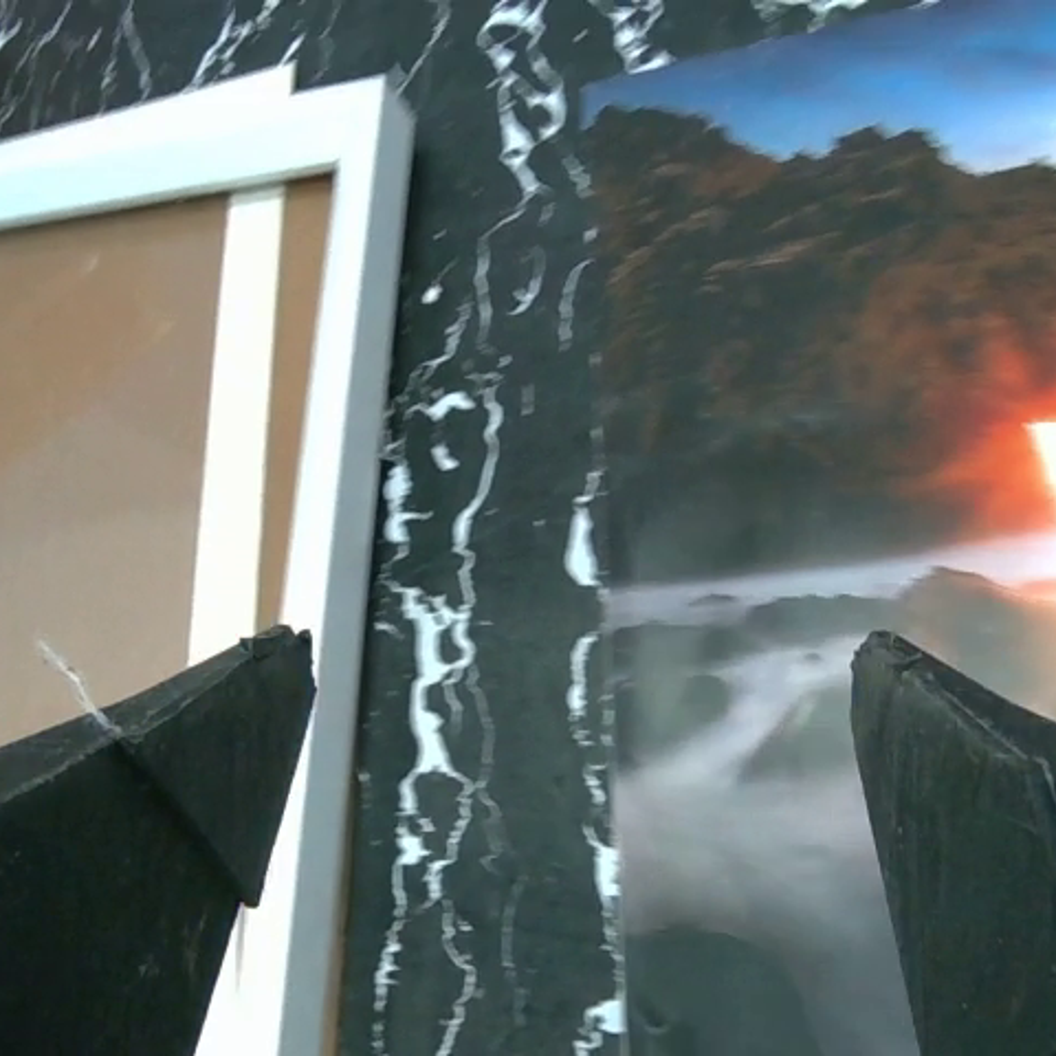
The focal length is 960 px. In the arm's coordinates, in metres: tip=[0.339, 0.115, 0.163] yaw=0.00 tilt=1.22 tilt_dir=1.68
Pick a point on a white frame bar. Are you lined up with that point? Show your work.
White frame bar: pixel (236, 137)
Where the gripper would land if it went straight down: (733, 750)
Offset right in the picture ~ -0.186 m
Offset up in the picture ~ 0.247 m
Picture right, in the arm's axes = (cos(yaw), sin(yaw)) = (cos(0.00), sin(0.00)) = (1.000, 0.000)
Picture up, in the arm's axes = (-sin(yaw), cos(yaw)) = (0.000, 1.000)
Move = offset right * picture right + offset up * picture up = -0.186 * (1.000, 0.000) + 0.247 * (0.000, 1.000) = (-0.186, 0.247) m
New position = tip + move = (0.339, 0.115) + (-0.186, 0.247) = (0.153, 0.362) m
Length of the move = sqrt((-0.186)**2 + 0.247**2) = 0.309 m
Lined up (within 0.02 m)? 0.309 >= 0.02, so no
